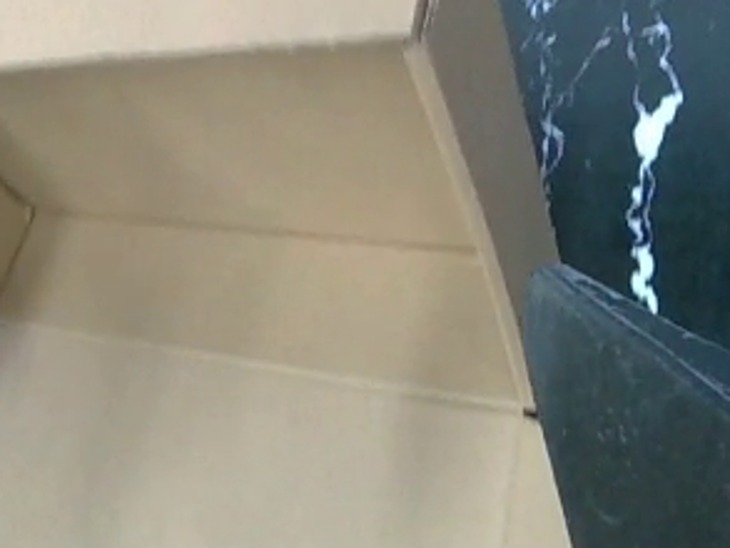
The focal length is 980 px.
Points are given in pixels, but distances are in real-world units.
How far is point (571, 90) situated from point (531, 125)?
2.1 centimetres

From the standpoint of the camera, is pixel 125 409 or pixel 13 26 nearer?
pixel 13 26

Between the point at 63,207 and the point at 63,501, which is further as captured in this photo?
the point at 63,207

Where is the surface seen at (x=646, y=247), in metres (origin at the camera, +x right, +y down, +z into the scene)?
(0.101, -0.010, 0.369)

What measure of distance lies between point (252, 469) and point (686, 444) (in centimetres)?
31.4

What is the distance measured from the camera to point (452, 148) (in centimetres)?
24.3

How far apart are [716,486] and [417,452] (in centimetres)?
28.6

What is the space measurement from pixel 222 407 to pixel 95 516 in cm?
7.4

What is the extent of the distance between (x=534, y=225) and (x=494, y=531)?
110mm

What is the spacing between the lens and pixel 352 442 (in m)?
0.387

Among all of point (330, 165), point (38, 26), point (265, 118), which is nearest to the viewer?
point (38, 26)

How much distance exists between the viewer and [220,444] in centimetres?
40.7

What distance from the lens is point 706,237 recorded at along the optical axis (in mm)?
363

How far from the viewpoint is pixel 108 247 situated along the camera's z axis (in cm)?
45.6

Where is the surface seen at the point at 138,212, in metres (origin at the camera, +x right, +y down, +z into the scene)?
(-0.104, -0.028, 0.441)

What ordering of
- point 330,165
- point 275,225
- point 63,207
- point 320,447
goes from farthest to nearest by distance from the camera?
point 63,207
point 275,225
point 320,447
point 330,165

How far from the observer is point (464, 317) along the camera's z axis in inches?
15.17

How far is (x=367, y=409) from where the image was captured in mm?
389

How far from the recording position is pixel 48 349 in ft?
1.480

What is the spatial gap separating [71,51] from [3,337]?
0.253 metres

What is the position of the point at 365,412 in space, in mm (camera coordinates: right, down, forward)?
(-1, 53, 388)

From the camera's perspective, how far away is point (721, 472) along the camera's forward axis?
9.3 cm
